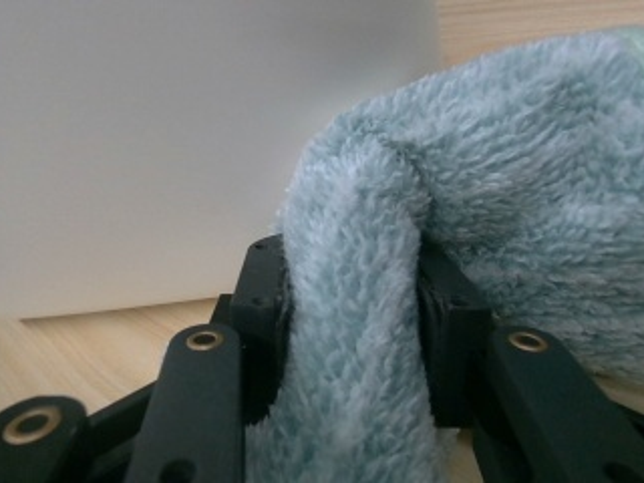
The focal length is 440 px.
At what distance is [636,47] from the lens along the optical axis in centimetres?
7.1

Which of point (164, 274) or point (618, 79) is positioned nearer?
point (618, 79)

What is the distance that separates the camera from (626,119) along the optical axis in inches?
2.80

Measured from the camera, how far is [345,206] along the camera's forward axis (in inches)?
3.04

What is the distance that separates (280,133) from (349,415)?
58mm

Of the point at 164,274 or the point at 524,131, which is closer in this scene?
the point at 524,131

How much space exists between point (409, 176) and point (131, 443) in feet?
0.204

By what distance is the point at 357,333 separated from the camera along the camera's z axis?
7.3 centimetres

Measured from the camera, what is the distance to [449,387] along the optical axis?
0.075 m

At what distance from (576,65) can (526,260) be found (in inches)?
1.37

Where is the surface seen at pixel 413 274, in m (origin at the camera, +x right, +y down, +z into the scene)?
(0.017, 0.006, 0.081)

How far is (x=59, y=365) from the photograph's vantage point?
0.196 m

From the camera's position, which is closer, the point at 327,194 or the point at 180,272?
the point at 327,194

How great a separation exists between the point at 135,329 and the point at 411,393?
155 mm

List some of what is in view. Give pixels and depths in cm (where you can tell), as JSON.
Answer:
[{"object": "towel", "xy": [542, 202], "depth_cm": 8.0}, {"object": "tub wall", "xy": [127, 129]}]

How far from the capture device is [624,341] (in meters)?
0.084

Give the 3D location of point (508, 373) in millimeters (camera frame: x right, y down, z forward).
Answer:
(26, 18, 62)

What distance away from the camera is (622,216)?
7.4 cm
